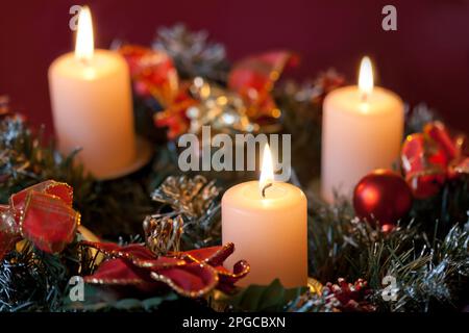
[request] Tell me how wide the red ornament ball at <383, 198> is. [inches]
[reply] That'd be about 1.4 inches.
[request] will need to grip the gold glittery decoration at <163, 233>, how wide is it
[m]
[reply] Probably around 0.021 metres.
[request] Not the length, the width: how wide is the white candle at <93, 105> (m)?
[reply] Best guess: 0.052 metres.
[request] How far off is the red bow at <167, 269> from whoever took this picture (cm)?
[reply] I'd estimate 62.2 centimetres.
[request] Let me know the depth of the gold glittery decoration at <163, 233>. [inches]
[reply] Around 26.1 inches.
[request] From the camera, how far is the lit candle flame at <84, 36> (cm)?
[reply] 82.8 centimetres.
